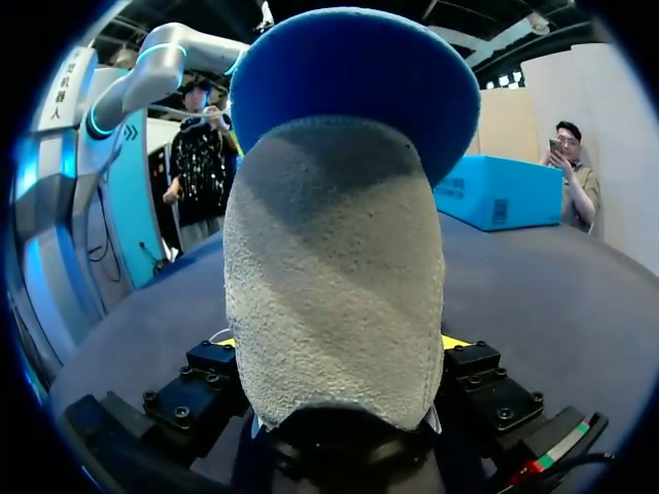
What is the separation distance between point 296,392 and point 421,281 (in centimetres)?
4.5

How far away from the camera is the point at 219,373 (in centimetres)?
6.4

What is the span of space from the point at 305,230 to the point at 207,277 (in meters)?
0.30

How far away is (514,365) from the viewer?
0.10 metres

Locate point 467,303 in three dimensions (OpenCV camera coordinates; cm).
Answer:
(11.2, 4.5, 17.1)

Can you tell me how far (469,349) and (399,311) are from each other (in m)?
0.05

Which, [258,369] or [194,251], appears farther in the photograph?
[194,251]

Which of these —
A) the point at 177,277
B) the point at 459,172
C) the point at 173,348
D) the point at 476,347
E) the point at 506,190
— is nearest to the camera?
the point at 476,347

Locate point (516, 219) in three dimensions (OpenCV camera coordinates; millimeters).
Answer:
(350, -68, 336)

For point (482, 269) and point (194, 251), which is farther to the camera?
point (194, 251)

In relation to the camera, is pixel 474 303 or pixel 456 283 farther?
pixel 456 283

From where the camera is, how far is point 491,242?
295 mm

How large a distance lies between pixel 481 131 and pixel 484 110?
0.872 feet

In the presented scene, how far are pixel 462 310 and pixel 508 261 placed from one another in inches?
5.39

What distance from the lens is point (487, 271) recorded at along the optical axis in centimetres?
21.5

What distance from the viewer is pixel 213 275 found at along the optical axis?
286 mm

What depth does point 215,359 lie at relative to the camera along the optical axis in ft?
0.22

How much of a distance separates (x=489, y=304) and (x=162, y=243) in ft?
9.54

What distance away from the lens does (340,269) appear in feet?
0.17

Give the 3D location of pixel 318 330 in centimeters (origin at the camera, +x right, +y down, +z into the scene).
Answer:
(-0.6, 1.9, 5.0)

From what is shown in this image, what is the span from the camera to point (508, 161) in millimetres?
293

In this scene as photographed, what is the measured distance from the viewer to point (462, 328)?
14.3 cm

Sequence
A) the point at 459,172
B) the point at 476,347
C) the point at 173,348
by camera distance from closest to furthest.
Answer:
the point at 476,347
the point at 173,348
the point at 459,172
